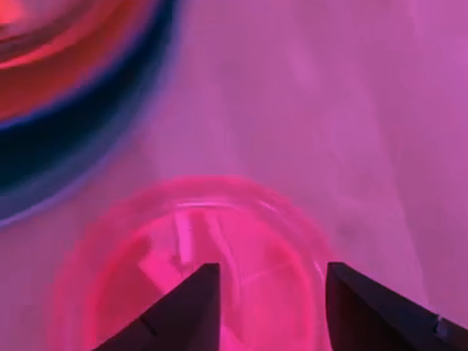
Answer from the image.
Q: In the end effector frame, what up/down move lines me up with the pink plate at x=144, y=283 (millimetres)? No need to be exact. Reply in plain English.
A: In the end effector frame, the vertical misalignment between the approach axis and the pink plate at x=144, y=283 is 64 millimeters down.
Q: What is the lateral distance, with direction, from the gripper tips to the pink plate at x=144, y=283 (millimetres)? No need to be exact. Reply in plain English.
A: Centering the tool tip on the pink plate at x=144, y=283 calls for a sideways translation of 55 millimeters to the left.
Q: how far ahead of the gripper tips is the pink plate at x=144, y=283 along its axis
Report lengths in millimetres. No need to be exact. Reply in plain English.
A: Along the tool axis, the pink plate at x=144, y=283 sits beyond the tool tip by 106 millimeters.
